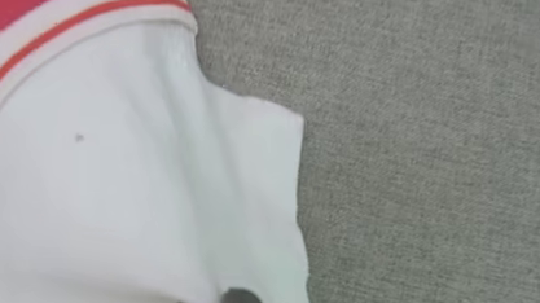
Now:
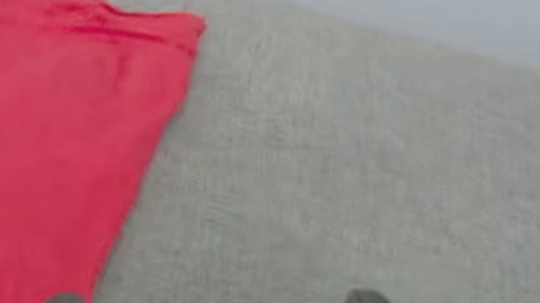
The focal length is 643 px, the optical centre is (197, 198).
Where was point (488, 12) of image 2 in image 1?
out of view
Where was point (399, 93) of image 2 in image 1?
out of view
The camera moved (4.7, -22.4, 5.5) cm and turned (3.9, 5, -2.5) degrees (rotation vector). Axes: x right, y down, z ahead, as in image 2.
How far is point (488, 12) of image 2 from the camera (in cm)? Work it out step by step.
In image 1: out of view, so can't triangulate
Estimated depth ≈ 41.9 cm
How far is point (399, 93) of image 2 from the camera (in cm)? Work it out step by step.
In image 1: out of view, so can't triangulate
Estimated depth ≈ 27.0 cm
